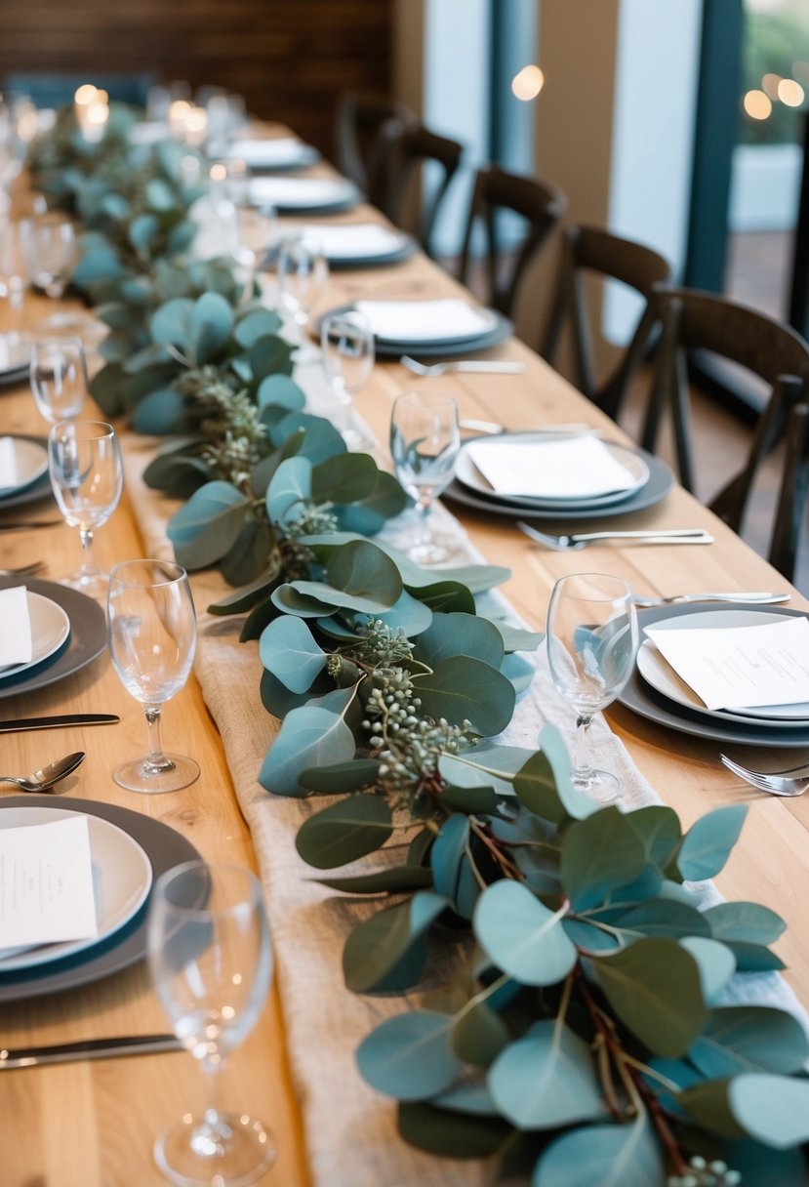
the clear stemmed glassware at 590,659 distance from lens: 1.8m
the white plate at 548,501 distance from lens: 2.4m
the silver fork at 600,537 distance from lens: 2.3m
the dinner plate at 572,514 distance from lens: 2.4m
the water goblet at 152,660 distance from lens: 1.8m
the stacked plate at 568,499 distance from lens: 2.4m
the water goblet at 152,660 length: 0.2m
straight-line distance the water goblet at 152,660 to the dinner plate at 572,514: 0.7m
